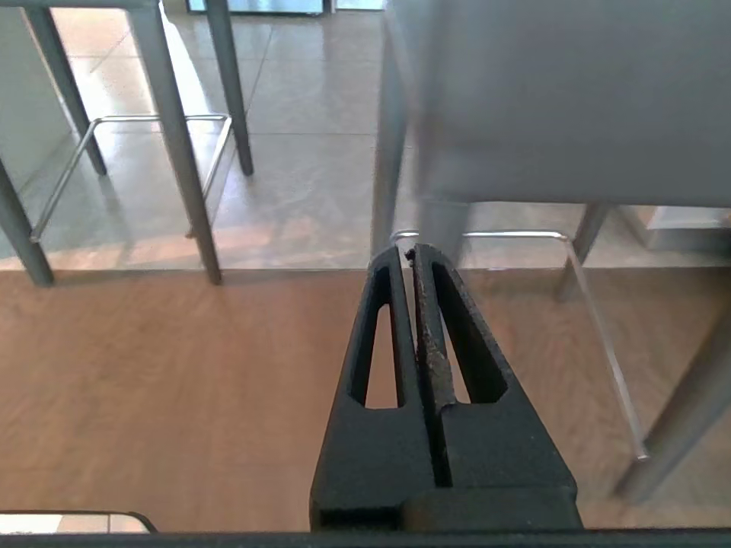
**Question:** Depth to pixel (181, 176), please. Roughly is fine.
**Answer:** The camera is separated from pixel (181, 176) by 89 centimeters.

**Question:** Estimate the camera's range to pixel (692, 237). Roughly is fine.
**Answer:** Looking through the camera, pixel (692, 237) is about 118 centimeters away.

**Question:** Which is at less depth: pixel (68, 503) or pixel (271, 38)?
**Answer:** From the camera's viewpoint, the closer of pixel (68, 503) and pixel (271, 38) is pixel (68, 503).

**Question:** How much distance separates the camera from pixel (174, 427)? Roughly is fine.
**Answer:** Along the camera's viewing axis, pixel (174, 427) is 83 centimeters out.

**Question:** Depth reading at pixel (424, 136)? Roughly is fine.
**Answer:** From where the picture was taken, pixel (424, 136) is about 34 centimeters away.

